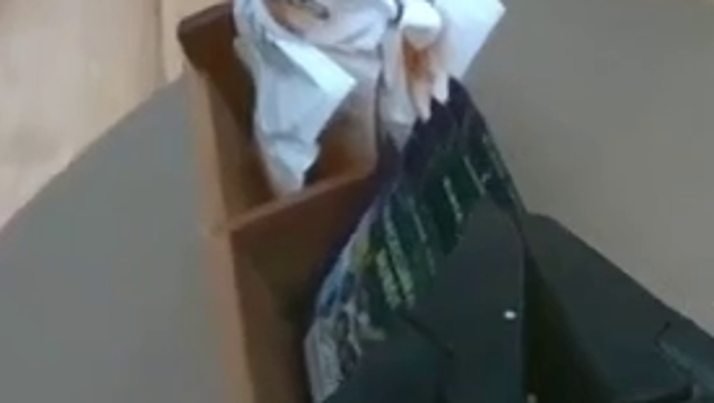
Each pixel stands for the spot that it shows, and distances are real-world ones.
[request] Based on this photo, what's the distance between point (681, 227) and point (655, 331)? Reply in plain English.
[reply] The estimated distance from point (655, 331) to point (681, 227) is 19.4 centimetres.
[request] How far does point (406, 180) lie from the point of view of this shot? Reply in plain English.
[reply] Along the camera's viewing axis, point (406, 180) is 21.5 centimetres out.
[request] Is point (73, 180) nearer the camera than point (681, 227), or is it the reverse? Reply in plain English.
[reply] Looking at point (73, 180) and point (681, 227), the camera sits closer to point (681, 227).
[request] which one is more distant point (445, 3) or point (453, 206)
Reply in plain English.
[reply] For point (445, 3) versus point (453, 206), the deeper object is point (445, 3).
